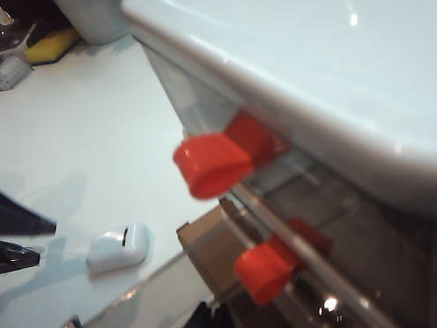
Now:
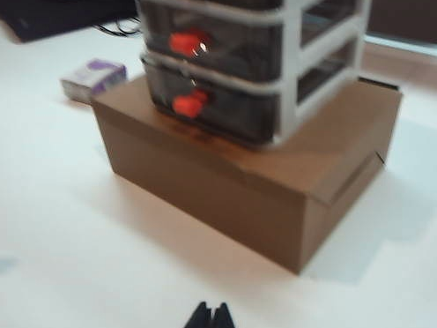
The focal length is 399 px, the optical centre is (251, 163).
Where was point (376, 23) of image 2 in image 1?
out of view
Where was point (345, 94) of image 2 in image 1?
out of view
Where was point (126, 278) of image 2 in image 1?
out of view
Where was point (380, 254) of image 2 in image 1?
out of view
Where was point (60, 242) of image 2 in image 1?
out of view
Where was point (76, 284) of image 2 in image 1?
out of view
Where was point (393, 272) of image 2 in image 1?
out of view
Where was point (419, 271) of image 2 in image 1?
out of view
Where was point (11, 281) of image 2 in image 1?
out of view
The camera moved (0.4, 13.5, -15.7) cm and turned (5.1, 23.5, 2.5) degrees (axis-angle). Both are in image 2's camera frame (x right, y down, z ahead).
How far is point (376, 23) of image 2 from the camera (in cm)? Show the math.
Same point in image 1: out of view, so can't triangulate
Estimated depth ≈ 65.0 cm
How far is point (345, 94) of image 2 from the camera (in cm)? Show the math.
Same point in image 1: out of view, so can't triangulate
Estimated depth ≈ 36.6 cm
